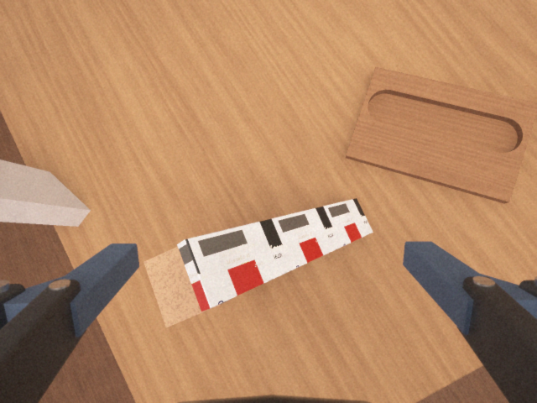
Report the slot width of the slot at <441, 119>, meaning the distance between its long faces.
4 cm.
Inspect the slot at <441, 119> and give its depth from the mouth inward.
1 cm.
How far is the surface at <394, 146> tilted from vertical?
90°.
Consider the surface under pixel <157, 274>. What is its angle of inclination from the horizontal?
0°.
